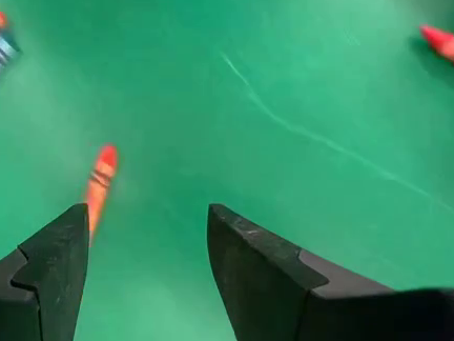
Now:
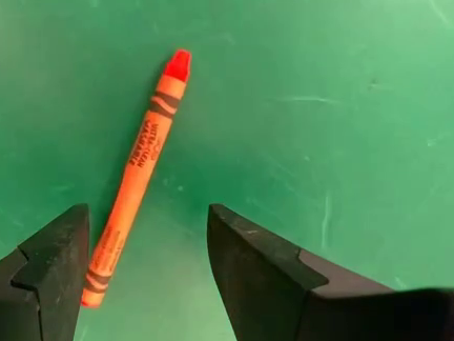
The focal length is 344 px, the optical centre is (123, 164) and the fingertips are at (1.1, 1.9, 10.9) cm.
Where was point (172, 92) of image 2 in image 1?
[103, 171]
